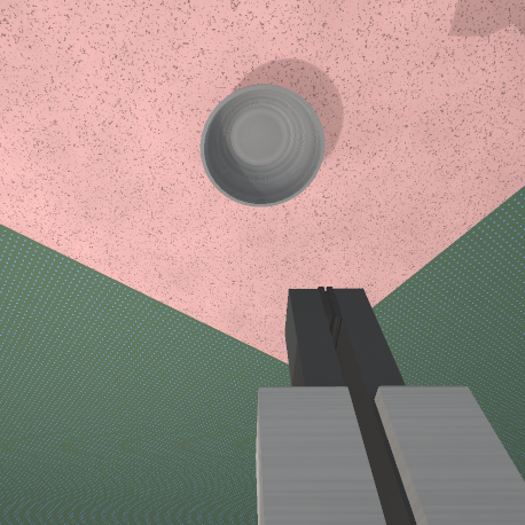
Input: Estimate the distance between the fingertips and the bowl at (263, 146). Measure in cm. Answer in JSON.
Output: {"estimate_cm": 23.2}
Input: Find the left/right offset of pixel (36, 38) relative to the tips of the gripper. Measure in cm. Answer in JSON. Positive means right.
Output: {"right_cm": -18.3}
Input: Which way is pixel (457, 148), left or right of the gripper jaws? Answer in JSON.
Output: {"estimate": "right"}
